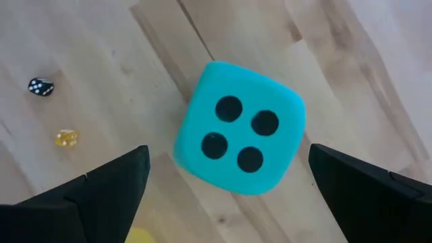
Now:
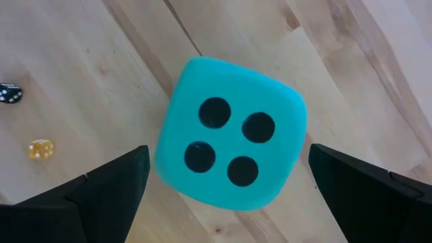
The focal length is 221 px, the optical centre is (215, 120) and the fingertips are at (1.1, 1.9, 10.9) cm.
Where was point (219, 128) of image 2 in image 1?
[231, 122]
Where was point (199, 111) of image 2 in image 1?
[216, 107]
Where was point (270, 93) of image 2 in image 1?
[275, 94]
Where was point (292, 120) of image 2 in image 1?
[293, 117]
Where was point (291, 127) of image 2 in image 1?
[293, 124]
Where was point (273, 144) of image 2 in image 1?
[277, 137]
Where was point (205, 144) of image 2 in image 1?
[219, 134]
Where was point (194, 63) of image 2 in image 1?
[212, 66]
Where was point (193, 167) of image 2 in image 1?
[208, 154]
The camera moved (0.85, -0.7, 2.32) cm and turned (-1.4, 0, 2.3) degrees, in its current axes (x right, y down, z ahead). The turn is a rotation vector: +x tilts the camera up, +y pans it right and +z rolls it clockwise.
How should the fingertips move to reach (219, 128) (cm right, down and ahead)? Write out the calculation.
Match in image 1: (231, 122)
Lens distortion: small
Without the rotation = (231, 122) rotated by (1.4, 0, -2.3) degrees = (231, 116)
Parallax in x = 231 − 219 = 12 px
Pixels from centre = 231 − 215 = 16 px
Depth = (focal length × move right − pixels from centre × move ahead) ÷ parallax = (221 × 0.85 − 16 × 2.32) ÷ 12 = (187.85 − 37.12) ÷ 12 = 150.73 ÷ 12 = 12.6 cm
Right of the camera = (x − centre x) × depth ÷ focal length = (219 − 215) × 12.6 ÷ 221 = 0.2 cm
Down from the camera = (y − centre y) × depth ÷ focal length = (128 − 120) × 12.6 ÷ 221 = 0.5 cm
Offset = (right, down, depth) − fingertips = (0.2, 0.5, 12.6) − (1.1, 1.9, 10.9) = (-0.9, -1.4, 1.7) cm
Would the fingertips close on that exact spot? no
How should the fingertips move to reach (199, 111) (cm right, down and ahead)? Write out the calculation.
Match in image 1: (216, 107)
Lens distortion: small
Without the rotation = (216, 107) rotated by (1.4, 0, -2.3) degrees = (215, 102)
Parallax in x = 215 − 199 = 16 px
Pixels from centre = 215 − 215 = 0 px
Depth = (focal length × move right − pixels from centre × move ahead) ÷ parallax = (221 × 0.85 − 0 × 2.32) ÷ 16 = (187.85 − 0) ÷ 16 = 187.85 ÷ 16 = 11.7 cm
Right of the camera = (x − centre x) × depth ÷ focal length = (199 − 215) × 11.7 ÷ 221 = -0.8 cm
Down from the camera = (y − centre y) × depth ÷ focal length = (111 − 120) × 11.7 ÷ 221 = -0.5 cm
Offset = (right, down, depth) − fingertips = (-0.8, -0.5, 11.7) − (1.1, 1.9, 10.9) = (-1.9, -2.4, 0.8) cm
Would the fingertips close on that exact spot? no
